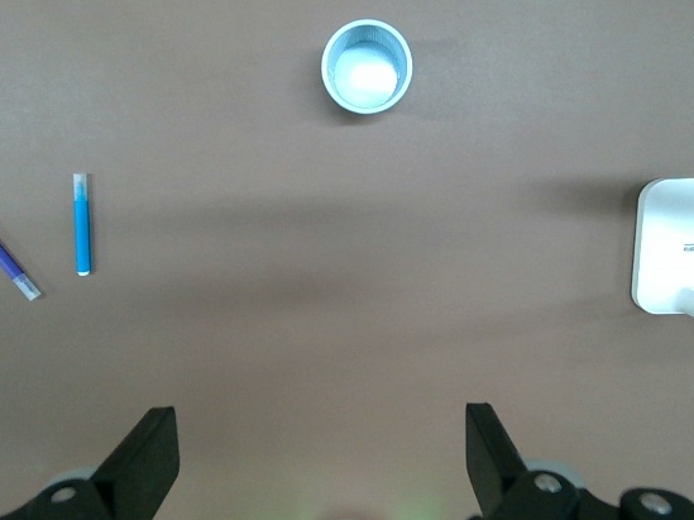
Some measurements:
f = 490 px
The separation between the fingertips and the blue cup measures 420 millimetres.
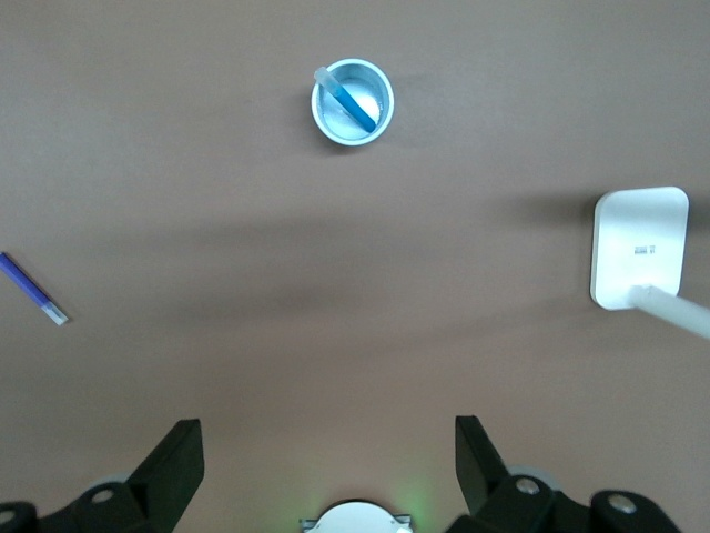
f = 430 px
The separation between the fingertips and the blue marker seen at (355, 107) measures 425 millimetres.
